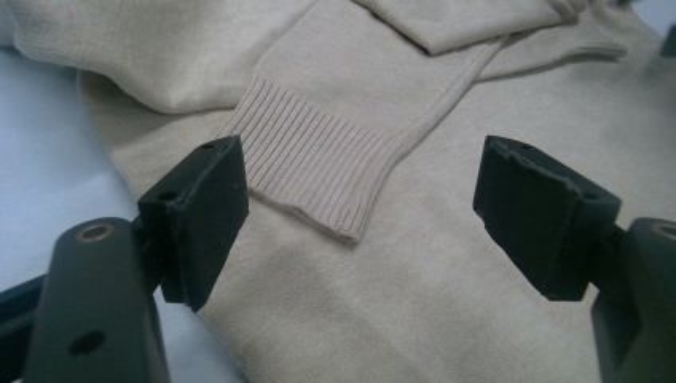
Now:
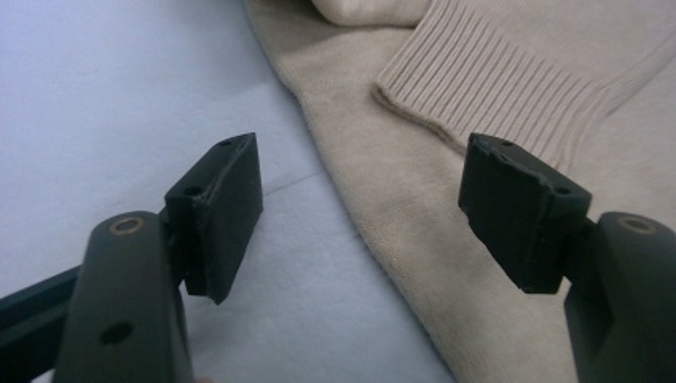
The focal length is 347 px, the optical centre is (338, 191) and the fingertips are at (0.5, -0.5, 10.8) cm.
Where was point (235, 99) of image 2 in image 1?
[72, 190]
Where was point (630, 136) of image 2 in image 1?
[418, 173]
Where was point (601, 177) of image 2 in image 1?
[396, 210]
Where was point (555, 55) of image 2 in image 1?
[357, 117]
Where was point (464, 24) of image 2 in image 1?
[277, 102]
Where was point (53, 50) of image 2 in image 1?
out of view
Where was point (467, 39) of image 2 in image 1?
[280, 113]
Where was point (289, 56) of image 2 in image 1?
[121, 147]
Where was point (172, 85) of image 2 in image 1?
[7, 185]
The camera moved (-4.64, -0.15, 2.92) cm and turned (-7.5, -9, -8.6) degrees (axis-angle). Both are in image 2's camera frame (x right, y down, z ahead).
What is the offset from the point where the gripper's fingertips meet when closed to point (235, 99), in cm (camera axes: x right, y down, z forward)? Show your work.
In image 1: (72, 190)
Lens distortion: small
Corrected for the turn = (72, 190) rotated by (7.5, 9, 8.6) degrees = (152, 114)
Disparity in x = 152 − 235 = -83 px
Pixels from centre = 152 − 338 = -186 px
Depth = (focal length × move right − pixels from centre × move ahead) ÷ disparity = (347 × (-4.64) − (-186) × 2.92) ÷ (-83) = (-1610.08 − (-543.12)) ÷ (-83) = -1066.96 ÷ (-83) = 12.9 cm
Right of the camera = (x − centre x) × depth ÷ focal length = (235 − 338) × 12.9 ÷ 347 = -3.8 cm
Down from the camera = (y − centre y) × depth ÷ focal length = (99 − 191) × 12.9 ÷ 347 = -3.4 cm
Offset = (right, down, depth) − fingertips = (-3.8, -3.4, 12.9) − (0.5, -0.5, 10.8) = (-4.3, -2.9, 2.1) cm
Between the fingers? no
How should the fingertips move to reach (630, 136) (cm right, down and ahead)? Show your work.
In image 1: (418, 173)
Lens distortion: small
Corrected for the turn = (418, 173) rotated by (7.5, 9, 8.6) degrees = (485, 142)
Disparity in x = 485 − 630 = -145 px
Pixels from centre = 485 − 338 = 147 px
Depth = (focal length × move right − pixels from centre × move ahead) ÷ disparity = (347 × (-4.64) − 147 × 2.92) ÷ (-145) = (-1610.08 − 429.24) ÷ (-145) = -2039.32 ÷ (-145) = 14.1 cm
Right of the camera = (x − centre x) × depth ÷ focal length = (630 − 338) × 14.1 ÷ 347 = 11.9 cm
Down from the camera = (y − centre y) × depth ÷ focal length = (136 − 191) × 14.1 ÷ 347 = -2.2 cm
Offset = (right, down, depth) − fingertips = (11.9, -2.2, 14.1) − (0.5, -0.5, 10.8) = (11.4, -1.7, 3.3) cm
Between the fingers? no
